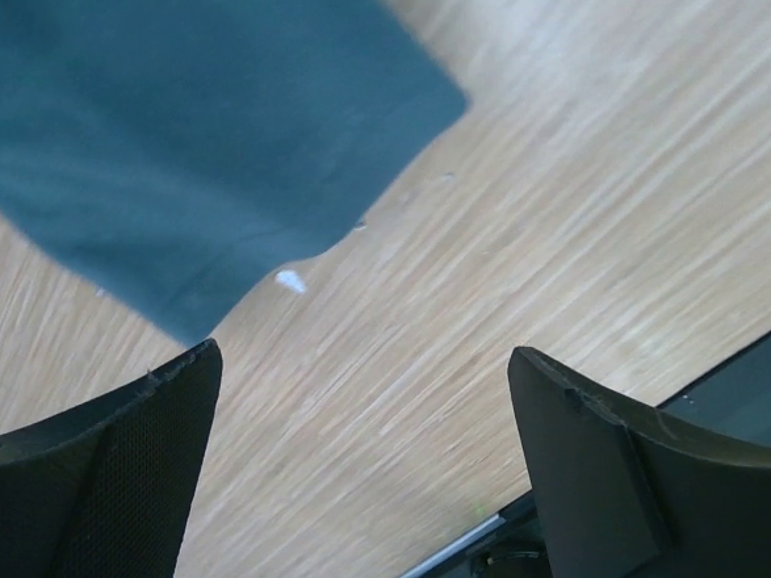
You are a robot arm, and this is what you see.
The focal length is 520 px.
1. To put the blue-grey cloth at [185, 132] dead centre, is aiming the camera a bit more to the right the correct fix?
no
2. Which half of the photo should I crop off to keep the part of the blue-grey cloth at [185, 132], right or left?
right
